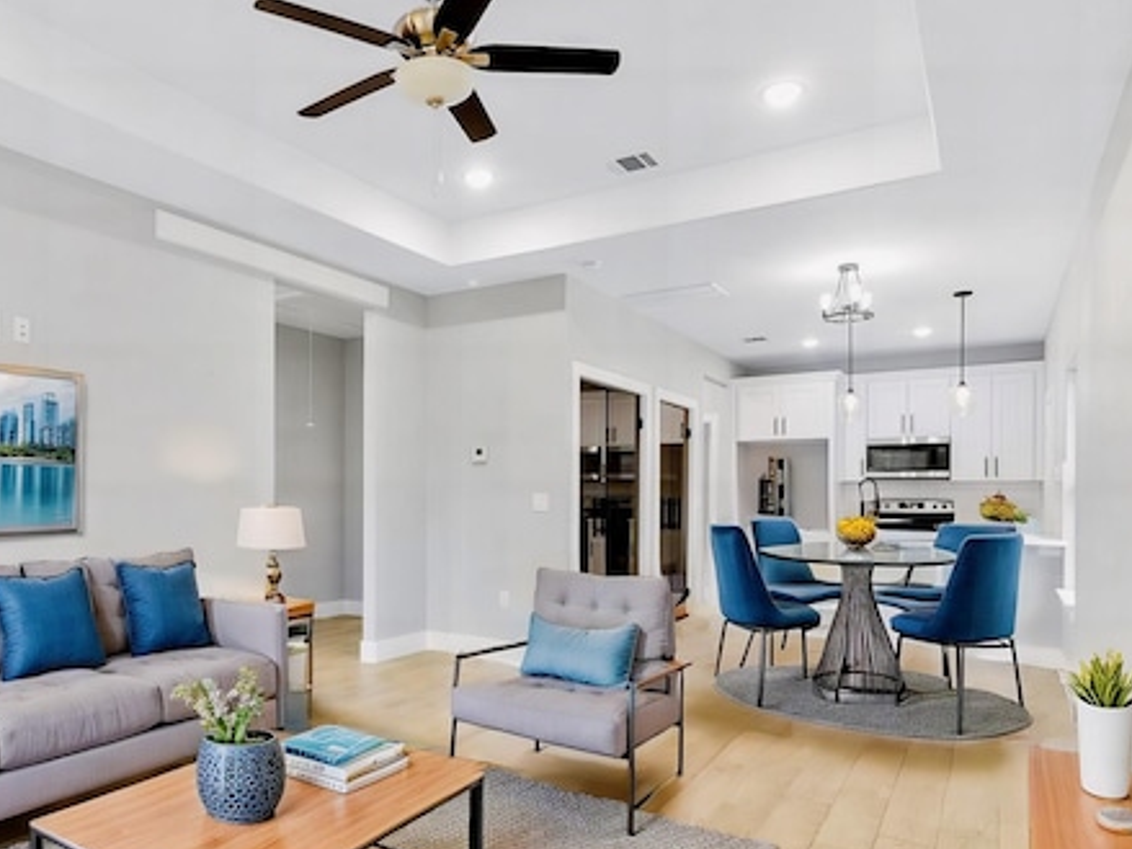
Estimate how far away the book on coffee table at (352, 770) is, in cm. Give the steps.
Edges: (286, 771), (407, 762)
True span ≈ 35.4 cm
Span in the image = √((407 - 286)² + (771 - 762)²) = 121 px
Focal length ≈ 810 px
Depth = focal length × true span / span in the image = 810 × 35.4 / 121 = 237.0 cm
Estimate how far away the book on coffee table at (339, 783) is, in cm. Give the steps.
Edges: (285, 762), (408, 763)
True span ≈ 35.8 cm
Span in the image = √((408 - 285)² + (763 - 762)²) = 123 px
Depth = focal length × true span / span in the image = 810 × 35.8 / 123 = 235.8 cm
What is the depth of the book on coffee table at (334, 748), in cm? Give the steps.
Edges: (283, 743), (400, 746)
True span ≈ 35.2 cm
Span in the image = √((400 - 283)² + (746 - 743)²) = 117 px
Depth = focal length × true span / span in the image = 810 × 35.2 / 117 = 243.7 cm
